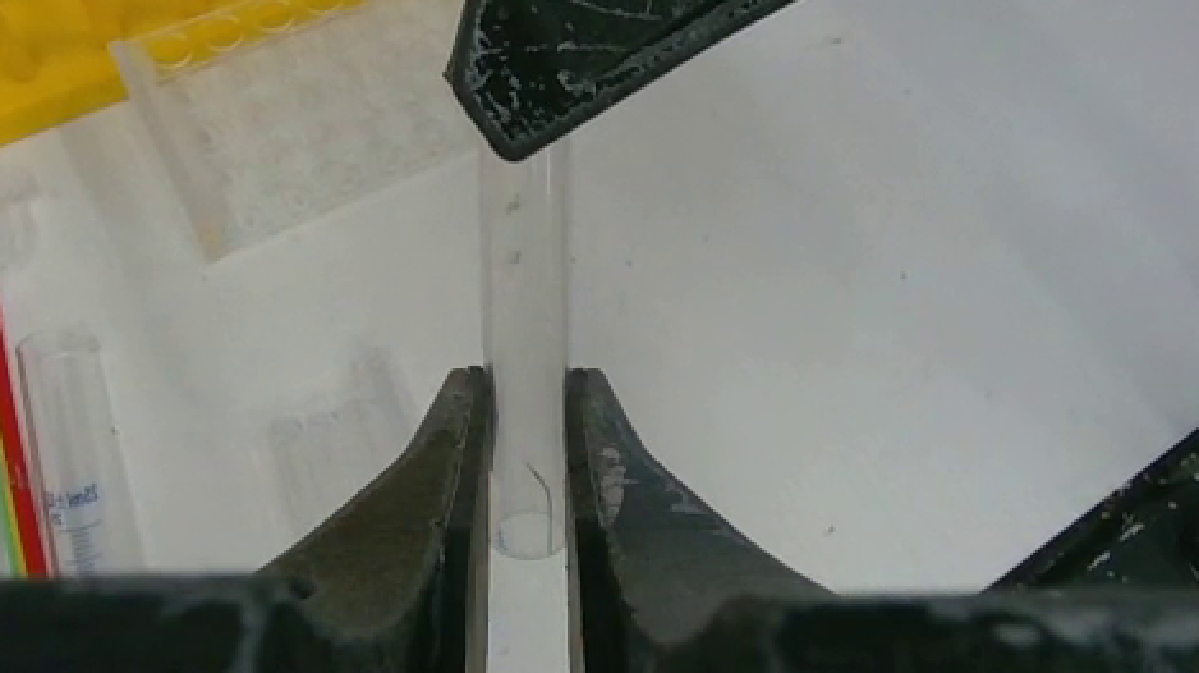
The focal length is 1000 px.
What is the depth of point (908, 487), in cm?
35.2
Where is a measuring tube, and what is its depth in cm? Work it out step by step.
Position in the image: (525, 195)
Edges: (487, 351), (566, 351)
Apparent span = 566 − 487 = 79 px
Real span ≈ 1.1 cm
Distance from the camera = focal length × real span ÷ apparent span = 1000 × 1.1 ÷ 79 = 13.9 cm
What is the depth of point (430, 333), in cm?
34.9
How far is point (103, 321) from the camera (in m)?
0.335
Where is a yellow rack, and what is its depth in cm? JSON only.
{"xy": [3, 29], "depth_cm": 33.9}
